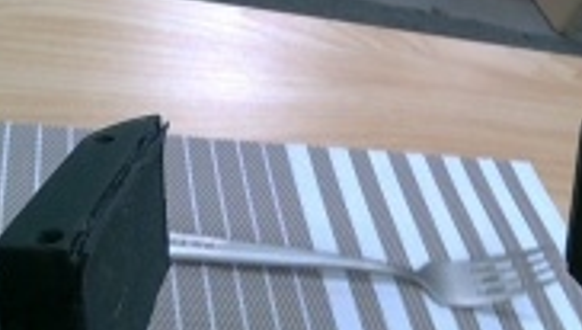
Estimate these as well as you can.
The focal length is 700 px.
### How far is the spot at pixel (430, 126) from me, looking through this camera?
Roughly 15 inches from the viewpoint.

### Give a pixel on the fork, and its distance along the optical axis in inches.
(369, 264), 12 inches

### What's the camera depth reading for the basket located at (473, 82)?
I'd need a view that shows the basket, and this one doesn't.

